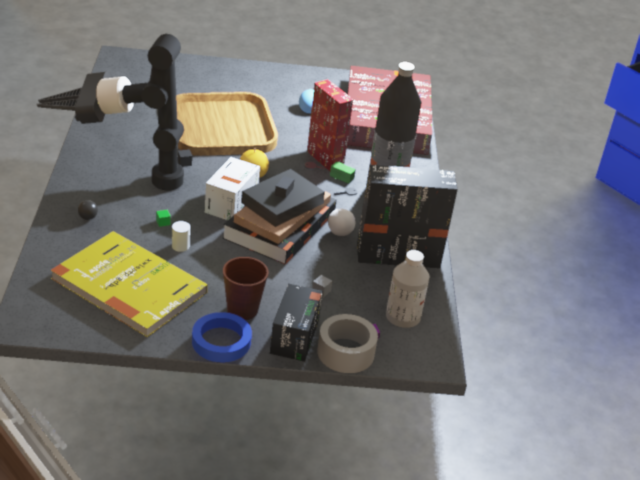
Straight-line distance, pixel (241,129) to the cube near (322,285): sixty-one centimetres.
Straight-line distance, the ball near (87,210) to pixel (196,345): forty-three centimetres.
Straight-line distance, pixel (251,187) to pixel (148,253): twenty-five centimetres.
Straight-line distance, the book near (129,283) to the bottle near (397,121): sixty-four centimetres.
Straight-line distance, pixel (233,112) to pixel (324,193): forty-eight centimetres.
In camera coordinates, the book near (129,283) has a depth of two hundred centimetres.
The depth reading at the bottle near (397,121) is two hundred twenty-one centimetres.
